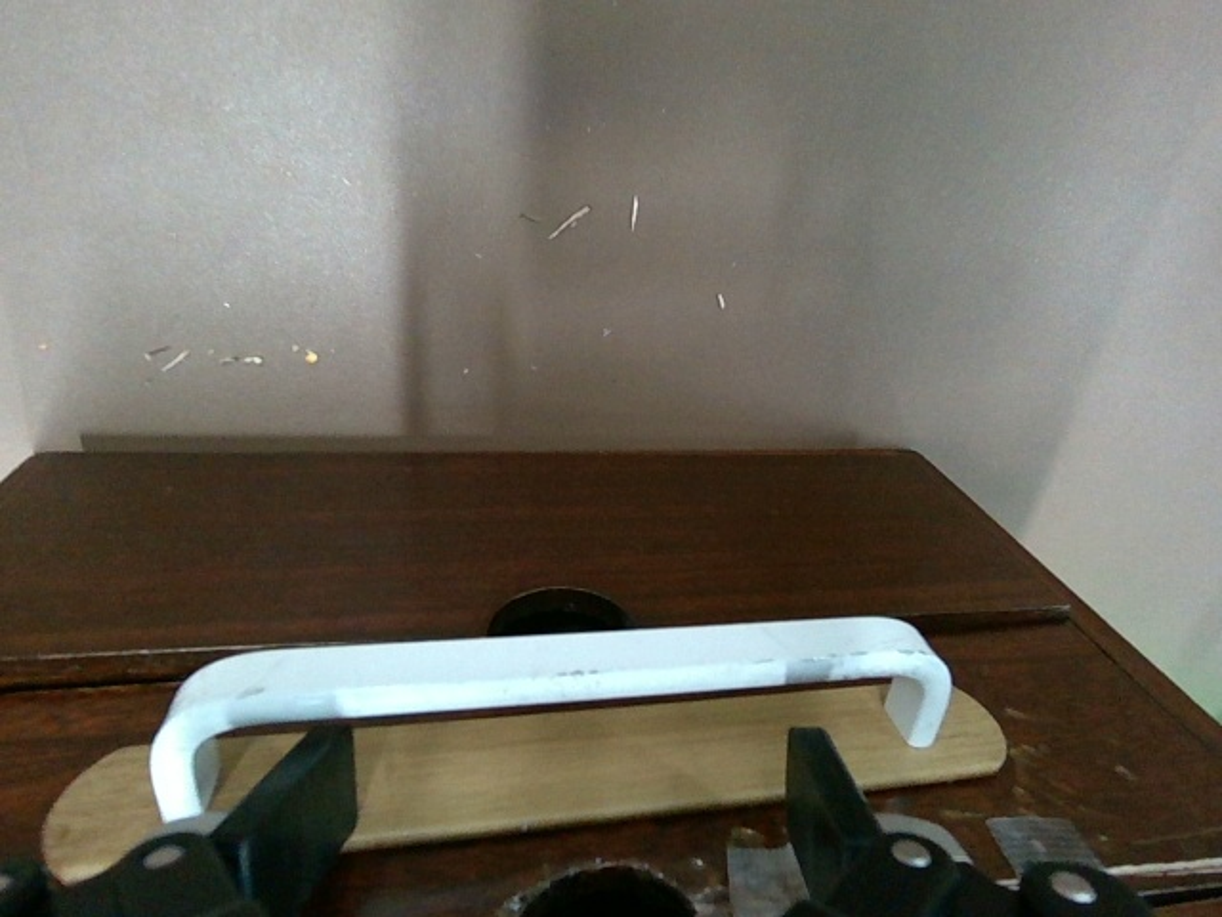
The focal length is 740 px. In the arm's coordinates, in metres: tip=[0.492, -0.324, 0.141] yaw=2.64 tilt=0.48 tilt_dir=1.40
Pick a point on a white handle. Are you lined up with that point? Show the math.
White handle: pixel (434, 677)
Spot straight below the gripper: (570, 746)
Gap right in the image ≈ -0.025 m
Gap up in the image ≈ 0.034 m
Image right, in the arm's axes = (cos(yaw), sin(yaw)) = (cos(2.64), sin(2.64)) = (-0.877, 0.481)
Image up, in the arm's axes = (-sin(yaw), cos(yaw)) = (-0.481, -0.877)
Move = gap right · image right + gap up · image up = -0.025 · (-0.877, 0.481) + 0.034 · (-0.481, -0.877) = (0.006, -0.042) m
New position = tip + move = (0.492, -0.324) + (0.006, -0.042) = (0.498, -0.366) m
Length of the move = √(0.006² + (-0.042)²) = 0.042 m
Lined up (within 0.02 m)? 0.042 ≥ 0.02, so no
